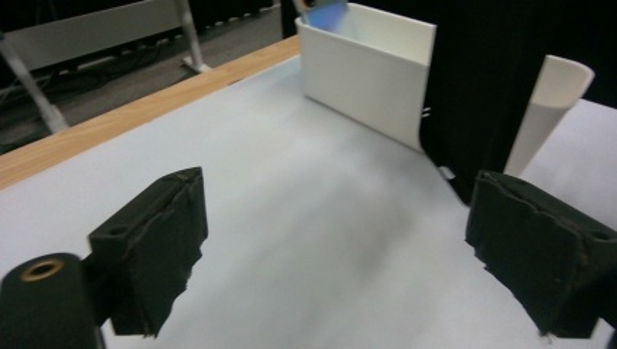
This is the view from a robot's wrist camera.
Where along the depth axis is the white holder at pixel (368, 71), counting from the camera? Approximately 315 millimeters
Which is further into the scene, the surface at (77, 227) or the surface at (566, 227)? The surface at (77, 227)
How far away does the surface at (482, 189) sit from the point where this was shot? Approximately 89 millimeters
